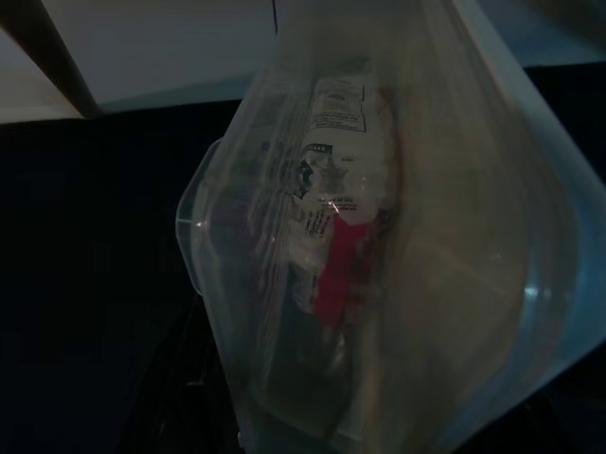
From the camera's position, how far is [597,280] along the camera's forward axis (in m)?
0.091

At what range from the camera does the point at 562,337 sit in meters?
0.090

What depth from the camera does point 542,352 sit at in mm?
90

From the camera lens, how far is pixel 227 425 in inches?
2.90

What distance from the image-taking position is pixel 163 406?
0.207ft

